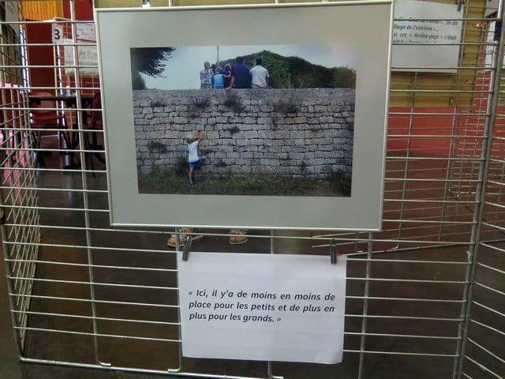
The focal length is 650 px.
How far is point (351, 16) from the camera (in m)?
0.997
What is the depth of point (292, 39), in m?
1.006
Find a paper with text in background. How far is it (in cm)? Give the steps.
Pixel: (263, 307)
Edges: (181, 301), (343, 312)
Span in pixels = sqrt((343 - 181)^2 + (312 - 301)^2) = 162 px
Physical span: about 29.2 cm
Distance = focal length * physical span / span in pixels = 650 * 29.2 / 162 = 117.2 cm
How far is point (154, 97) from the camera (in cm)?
104.6
